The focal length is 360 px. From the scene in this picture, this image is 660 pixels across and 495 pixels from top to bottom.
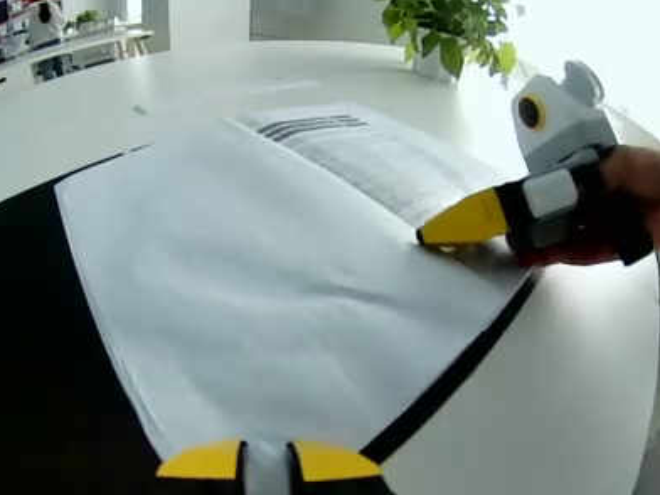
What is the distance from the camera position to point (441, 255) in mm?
208

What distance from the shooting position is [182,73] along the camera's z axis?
0.570 metres

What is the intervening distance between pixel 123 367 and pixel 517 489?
181mm

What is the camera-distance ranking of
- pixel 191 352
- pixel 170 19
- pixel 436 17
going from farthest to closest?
pixel 170 19 > pixel 436 17 > pixel 191 352

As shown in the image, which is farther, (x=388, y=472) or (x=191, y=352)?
(x=191, y=352)

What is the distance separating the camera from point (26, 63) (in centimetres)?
128.9

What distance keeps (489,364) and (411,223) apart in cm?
10.4

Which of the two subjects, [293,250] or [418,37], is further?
[418,37]

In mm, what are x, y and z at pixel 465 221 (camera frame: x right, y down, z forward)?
(74, -15, 184)

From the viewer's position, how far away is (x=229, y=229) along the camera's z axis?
20.6cm

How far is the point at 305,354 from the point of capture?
0.482 feet

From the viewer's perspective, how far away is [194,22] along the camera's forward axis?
87.76 inches

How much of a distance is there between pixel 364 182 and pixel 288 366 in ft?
0.528

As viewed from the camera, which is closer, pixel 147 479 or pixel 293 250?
pixel 147 479

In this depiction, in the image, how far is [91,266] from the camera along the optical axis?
170 millimetres

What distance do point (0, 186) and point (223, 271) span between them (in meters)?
0.274

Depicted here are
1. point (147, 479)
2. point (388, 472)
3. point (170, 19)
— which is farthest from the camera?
point (170, 19)

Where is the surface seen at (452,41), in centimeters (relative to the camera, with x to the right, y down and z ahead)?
(29.9, -47.3, 68.7)

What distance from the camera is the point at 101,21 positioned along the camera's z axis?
3.278 metres

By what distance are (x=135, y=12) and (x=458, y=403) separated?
21.179 feet

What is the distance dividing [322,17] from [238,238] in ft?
10.522

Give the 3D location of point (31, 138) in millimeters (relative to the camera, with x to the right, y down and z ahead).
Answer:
(-371, -154, 320)

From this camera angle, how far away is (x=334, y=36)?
2725 mm
